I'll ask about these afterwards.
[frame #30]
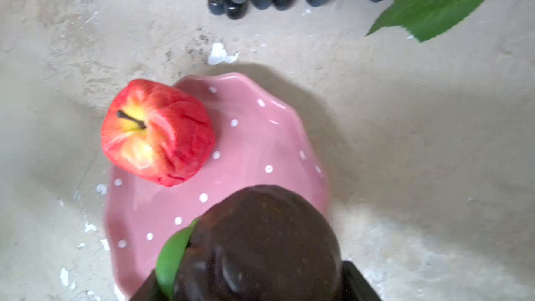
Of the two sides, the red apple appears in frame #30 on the left.
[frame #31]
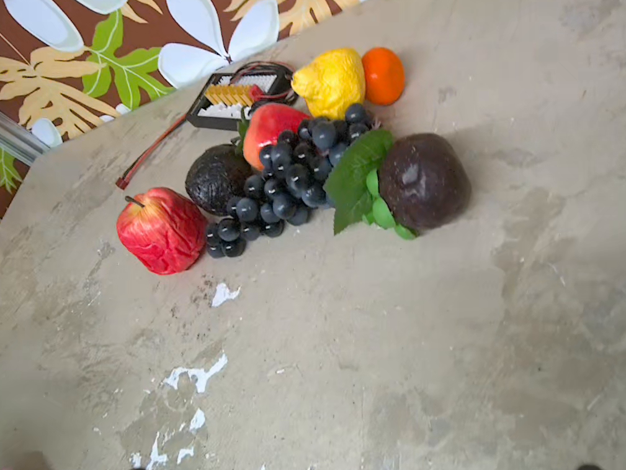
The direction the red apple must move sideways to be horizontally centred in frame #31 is right.
